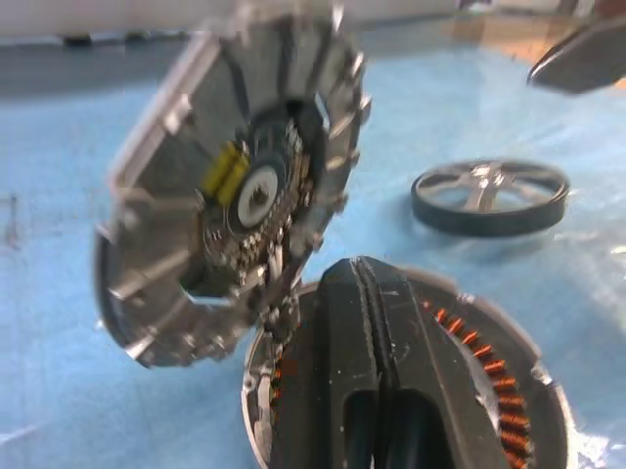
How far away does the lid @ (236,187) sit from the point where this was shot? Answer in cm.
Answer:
Approximately 8.7 centimeters.
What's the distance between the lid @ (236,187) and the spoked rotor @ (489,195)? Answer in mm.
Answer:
About 163 millimeters.
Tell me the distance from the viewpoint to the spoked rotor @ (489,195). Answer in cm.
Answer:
Maybe 20.6 centimeters.
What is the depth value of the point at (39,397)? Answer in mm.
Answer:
I'd estimate 135 millimeters.
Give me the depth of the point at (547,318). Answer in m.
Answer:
Maybe 0.173 meters.
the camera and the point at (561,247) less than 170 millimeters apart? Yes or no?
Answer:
no
